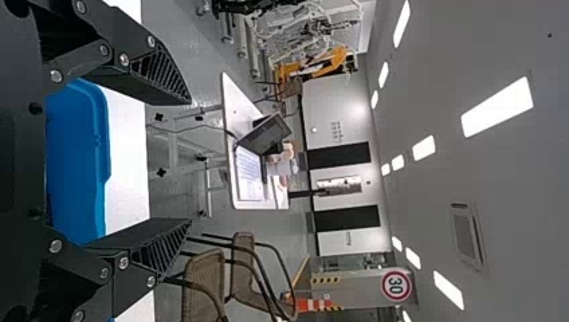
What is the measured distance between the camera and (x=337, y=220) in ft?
30.185

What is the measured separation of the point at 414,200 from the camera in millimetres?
6250

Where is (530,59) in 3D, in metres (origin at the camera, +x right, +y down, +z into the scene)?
(1.884, -0.781, 2.252)

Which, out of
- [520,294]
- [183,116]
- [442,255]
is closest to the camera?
[183,116]

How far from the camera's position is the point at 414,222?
6.460 meters

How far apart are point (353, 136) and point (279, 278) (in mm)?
5083

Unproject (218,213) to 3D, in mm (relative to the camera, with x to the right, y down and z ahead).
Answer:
(-658, 504, 2700)

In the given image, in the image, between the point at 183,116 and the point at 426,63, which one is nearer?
the point at 183,116

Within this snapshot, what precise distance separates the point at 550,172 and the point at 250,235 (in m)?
2.314

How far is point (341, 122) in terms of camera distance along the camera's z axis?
873.9 cm

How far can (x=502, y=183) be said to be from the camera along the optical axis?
9.370ft

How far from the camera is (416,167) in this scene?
5.793 m

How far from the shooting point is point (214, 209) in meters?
2.625

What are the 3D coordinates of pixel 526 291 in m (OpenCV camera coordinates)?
(2.219, 1.236, 2.701)

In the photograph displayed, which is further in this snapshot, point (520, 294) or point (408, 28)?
point (408, 28)

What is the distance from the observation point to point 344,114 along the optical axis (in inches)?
343.21

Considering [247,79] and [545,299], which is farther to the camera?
[247,79]

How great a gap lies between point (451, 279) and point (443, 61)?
11.011 feet

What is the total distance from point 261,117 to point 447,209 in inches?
151.45

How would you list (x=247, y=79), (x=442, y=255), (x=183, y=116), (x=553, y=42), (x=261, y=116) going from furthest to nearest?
1. (x=442, y=255)
2. (x=247, y=79)
3. (x=553, y=42)
4. (x=261, y=116)
5. (x=183, y=116)

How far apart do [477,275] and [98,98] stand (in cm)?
451.3

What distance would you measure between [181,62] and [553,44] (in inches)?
108.66

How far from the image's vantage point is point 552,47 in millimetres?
2036
